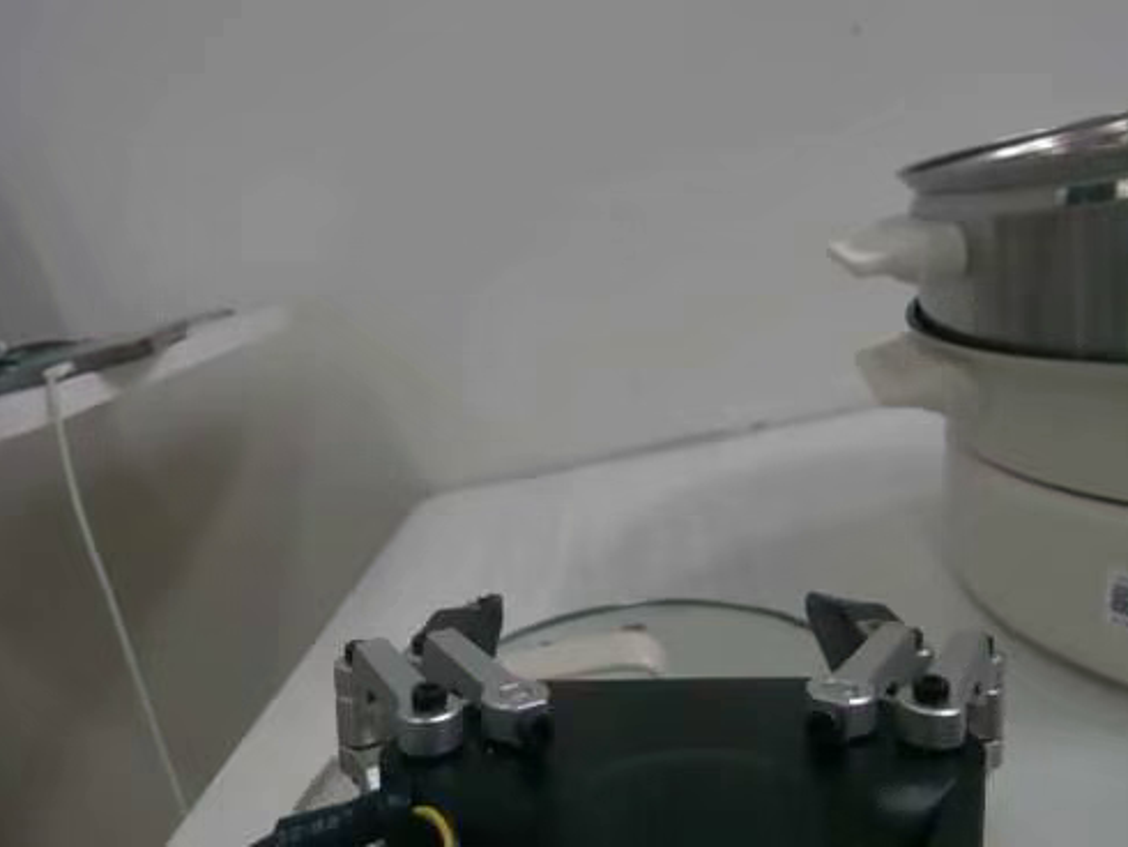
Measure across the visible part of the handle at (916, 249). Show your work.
Real size ≈ 5.9 cm
Edge pixels: (829, 249), (965, 249)
Size in the image = 965 - 829 = 136 px
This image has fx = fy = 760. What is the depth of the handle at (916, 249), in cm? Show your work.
Depth = focal length * real size / size in the image = 760 * 5.9 / 136 = 33.0 cm
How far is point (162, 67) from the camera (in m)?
0.645
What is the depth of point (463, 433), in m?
0.738
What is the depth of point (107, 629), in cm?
82.7
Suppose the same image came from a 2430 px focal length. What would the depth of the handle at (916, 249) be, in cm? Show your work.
Depth = focal length * real size / size in the image = 2430 * 5.9 / 136 = 105.4 cm
